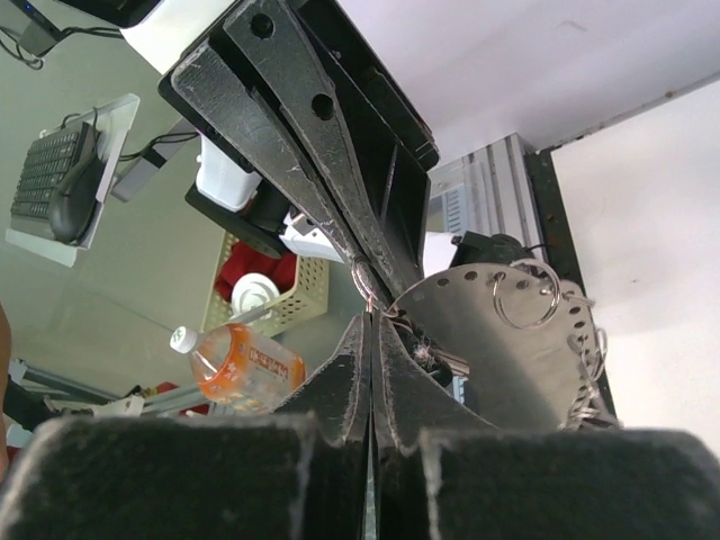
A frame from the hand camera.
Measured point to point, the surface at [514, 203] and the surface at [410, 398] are 60.6 cm apart.
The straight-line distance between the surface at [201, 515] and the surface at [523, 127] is 74.5 cm.
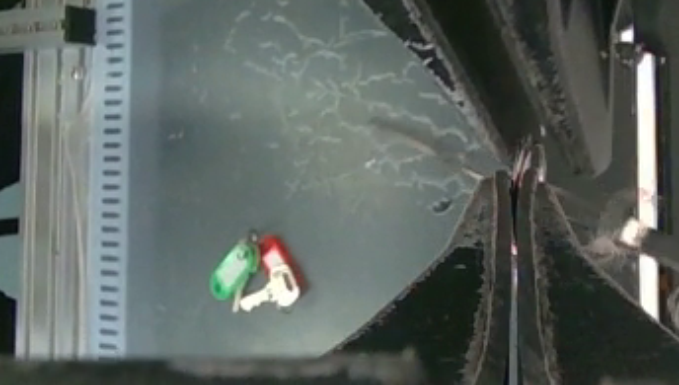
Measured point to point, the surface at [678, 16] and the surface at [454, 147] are 15.9 cm apart.
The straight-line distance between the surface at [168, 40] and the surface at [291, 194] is 16.3 cm.
